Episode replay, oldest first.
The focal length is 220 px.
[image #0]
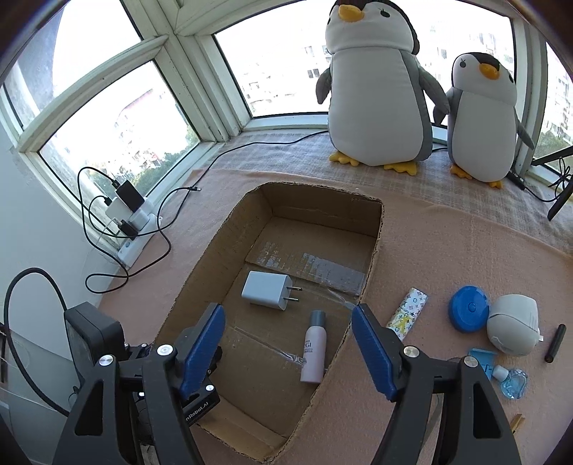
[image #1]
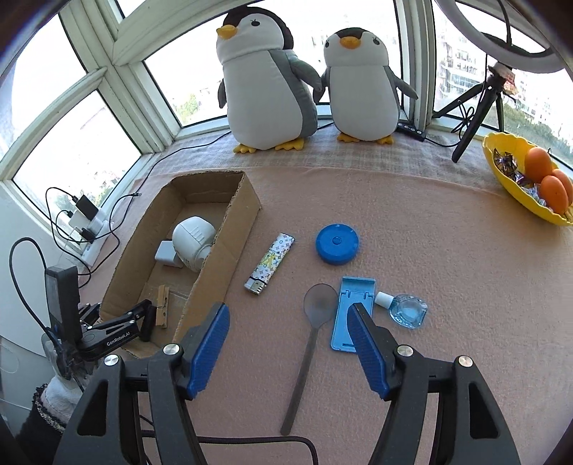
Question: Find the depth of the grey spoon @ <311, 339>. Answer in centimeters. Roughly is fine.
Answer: ~20cm.

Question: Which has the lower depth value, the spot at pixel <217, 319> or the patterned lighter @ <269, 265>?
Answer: The spot at pixel <217, 319>.

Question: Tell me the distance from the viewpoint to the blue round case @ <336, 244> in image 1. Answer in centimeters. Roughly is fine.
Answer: ~24cm.

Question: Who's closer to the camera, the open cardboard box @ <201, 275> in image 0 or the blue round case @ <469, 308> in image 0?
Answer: The blue round case.

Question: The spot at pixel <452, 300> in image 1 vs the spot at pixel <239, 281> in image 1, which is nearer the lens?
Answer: The spot at pixel <452, 300> in image 1.

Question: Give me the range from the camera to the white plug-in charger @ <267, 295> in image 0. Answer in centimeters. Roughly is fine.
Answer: ~23cm.

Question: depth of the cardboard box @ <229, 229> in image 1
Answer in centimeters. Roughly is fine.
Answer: ~24cm.

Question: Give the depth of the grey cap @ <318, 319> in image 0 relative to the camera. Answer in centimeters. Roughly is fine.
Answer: ~20cm.

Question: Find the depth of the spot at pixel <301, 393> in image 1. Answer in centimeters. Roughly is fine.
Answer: ~18cm.

